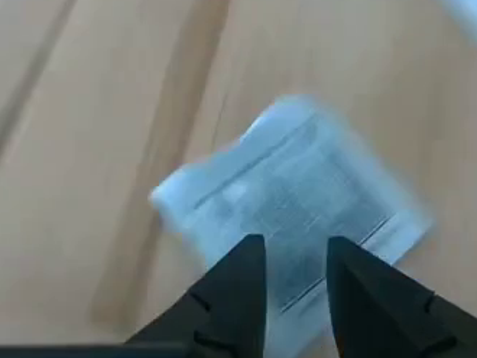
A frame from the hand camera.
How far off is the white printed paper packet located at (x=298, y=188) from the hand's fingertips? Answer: That's about 2.4 centimeters.
